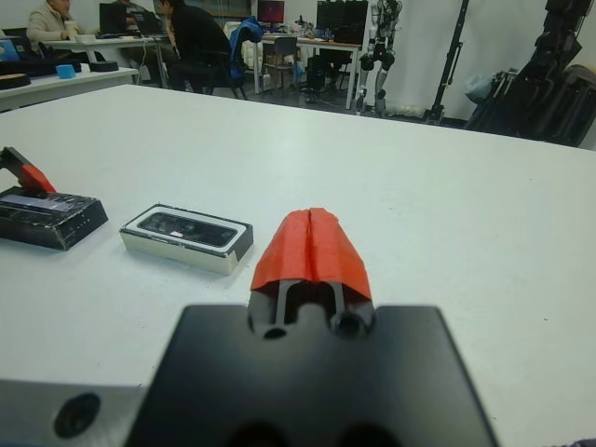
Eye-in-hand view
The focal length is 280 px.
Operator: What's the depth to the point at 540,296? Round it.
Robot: 0.23 meters
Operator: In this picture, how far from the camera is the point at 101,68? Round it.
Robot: 1.03 meters
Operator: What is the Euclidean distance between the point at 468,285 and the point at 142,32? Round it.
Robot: 3.71 meters
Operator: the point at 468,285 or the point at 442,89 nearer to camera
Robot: The point at 468,285
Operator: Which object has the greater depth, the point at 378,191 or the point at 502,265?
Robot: The point at 378,191
